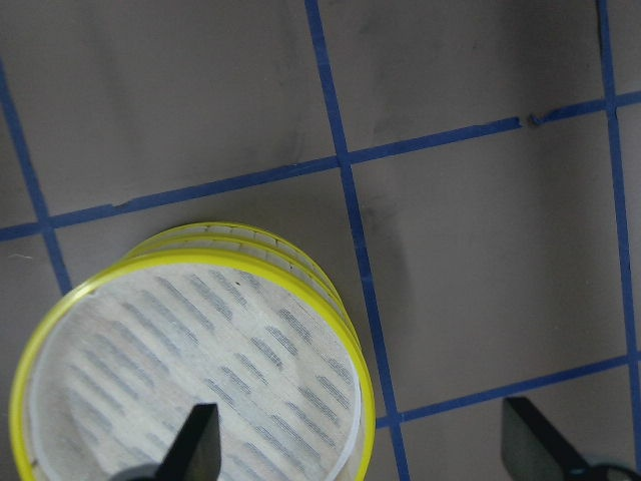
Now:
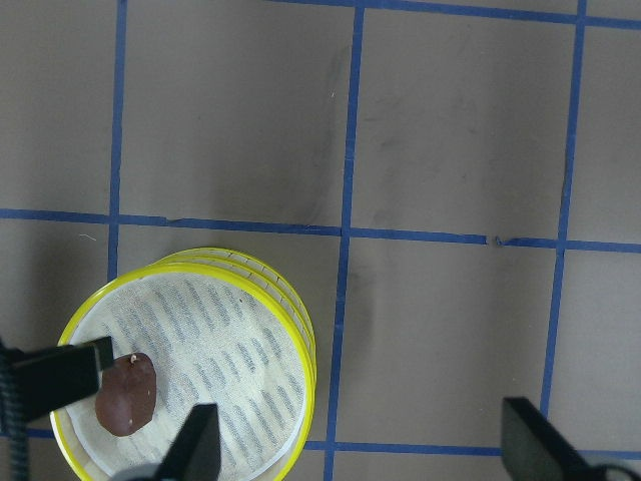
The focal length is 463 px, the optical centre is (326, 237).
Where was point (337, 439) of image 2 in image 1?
[399, 409]
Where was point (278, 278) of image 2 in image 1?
[277, 240]
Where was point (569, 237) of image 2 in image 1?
[618, 91]
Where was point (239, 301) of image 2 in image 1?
[236, 284]
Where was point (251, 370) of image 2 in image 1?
[278, 366]
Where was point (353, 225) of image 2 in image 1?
[351, 149]
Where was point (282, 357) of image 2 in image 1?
[313, 339]
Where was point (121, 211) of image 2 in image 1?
[52, 212]
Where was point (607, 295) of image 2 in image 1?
out of view
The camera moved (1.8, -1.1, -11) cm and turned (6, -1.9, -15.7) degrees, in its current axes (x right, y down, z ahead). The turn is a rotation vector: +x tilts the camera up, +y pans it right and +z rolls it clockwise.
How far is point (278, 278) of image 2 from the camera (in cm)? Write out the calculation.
In image 1: (277, 240)
Lens distortion: small
Corrected for the turn = (277, 240) rotated by (-6, 1.9, 15.7) degrees = (287, 277)
Shift in x = 287 - 278 = 9 px, too small to triangulate
Depth ~ 48.0 cm
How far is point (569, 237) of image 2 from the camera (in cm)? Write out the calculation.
In image 1: (618, 91)
Lens distortion: small
Corrected for the turn = (618, 91) rotated by (-6, 1.9, 15.7) degrees = (657, 225)
Shift in x = 657 - 569 = 88 px
Pixels from centre = 657 - 326 = 331 px
Depth = (focal length * move right - pixels from centre * move ahead) / shift = (463 * 1.8 - 331 * (-11)) / 88 = (833.4 - (-3641)) / 88 = 4474.4 / 88 = 50.8 cm
